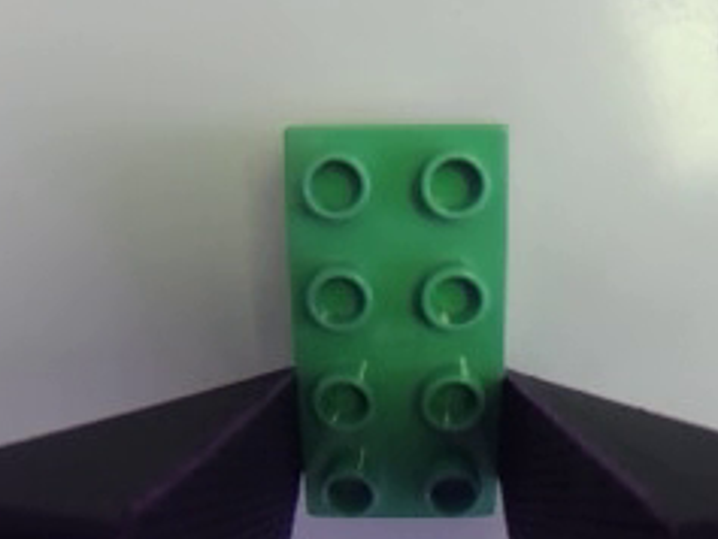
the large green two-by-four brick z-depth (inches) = 4.2
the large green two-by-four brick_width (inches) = 1.3
